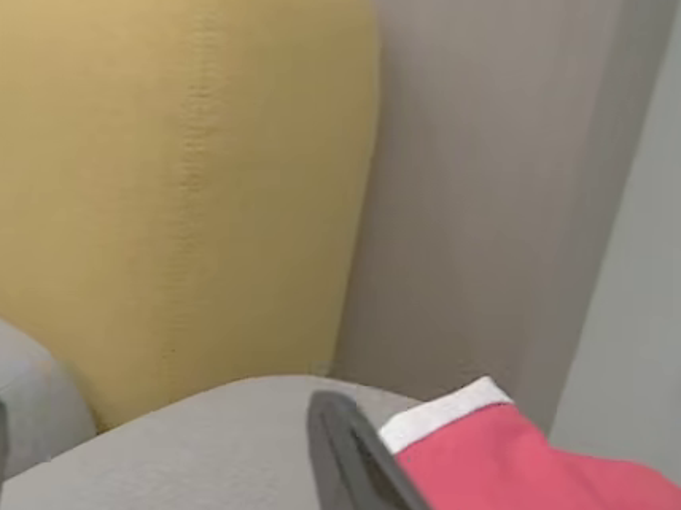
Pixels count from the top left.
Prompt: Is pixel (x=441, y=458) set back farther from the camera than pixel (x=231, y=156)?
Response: no

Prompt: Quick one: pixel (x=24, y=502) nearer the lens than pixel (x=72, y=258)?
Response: yes

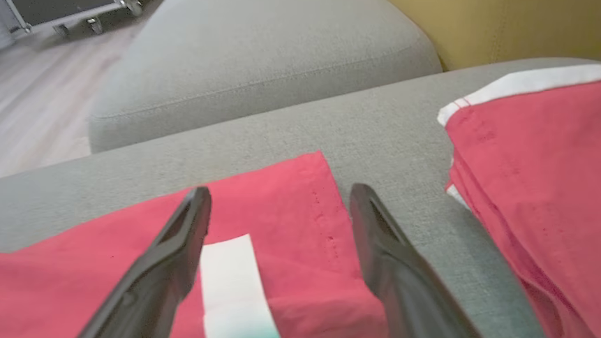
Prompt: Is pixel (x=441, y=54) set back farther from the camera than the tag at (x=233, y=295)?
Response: yes

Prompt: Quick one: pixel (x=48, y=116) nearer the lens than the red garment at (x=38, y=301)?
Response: no

